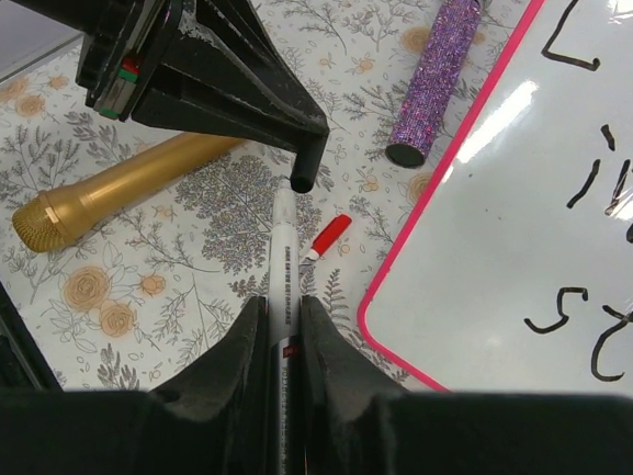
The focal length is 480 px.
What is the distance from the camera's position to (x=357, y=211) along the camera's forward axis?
41.3cm

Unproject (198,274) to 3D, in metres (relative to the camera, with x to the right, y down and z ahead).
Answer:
(-0.098, 0.031, 0.386)

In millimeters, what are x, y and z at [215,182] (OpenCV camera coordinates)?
(-92, -49, 426)

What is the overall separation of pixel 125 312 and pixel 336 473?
356 millimetres

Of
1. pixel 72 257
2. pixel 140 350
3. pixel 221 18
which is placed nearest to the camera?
pixel 221 18

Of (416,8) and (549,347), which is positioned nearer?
(549,347)

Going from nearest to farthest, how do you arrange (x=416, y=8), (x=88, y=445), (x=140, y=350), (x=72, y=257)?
(x=88, y=445) → (x=140, y=350) → (x=72, y=257) → (x=416, y=8)

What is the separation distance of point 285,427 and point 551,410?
7.8 centimetres

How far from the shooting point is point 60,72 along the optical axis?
48.7 cm

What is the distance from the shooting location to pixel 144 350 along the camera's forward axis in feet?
1.174

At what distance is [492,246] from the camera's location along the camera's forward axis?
29.1 centimetres

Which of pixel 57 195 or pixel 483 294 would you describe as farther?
pixel 57 195

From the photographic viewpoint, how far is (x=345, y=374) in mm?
85

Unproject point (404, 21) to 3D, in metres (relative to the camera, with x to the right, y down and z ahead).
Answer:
(0.092, -0.229, 0.515)

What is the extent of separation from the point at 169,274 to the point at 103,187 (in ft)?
0.299

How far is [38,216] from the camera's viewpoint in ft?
1.176

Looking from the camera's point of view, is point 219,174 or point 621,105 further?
point 219,174

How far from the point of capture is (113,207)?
0.392 meters

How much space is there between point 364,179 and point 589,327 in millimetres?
214

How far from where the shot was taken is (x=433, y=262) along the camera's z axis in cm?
30.7

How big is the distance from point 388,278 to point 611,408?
290mm

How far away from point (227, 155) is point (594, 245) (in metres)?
0.301

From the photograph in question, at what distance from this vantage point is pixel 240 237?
0.402 meters
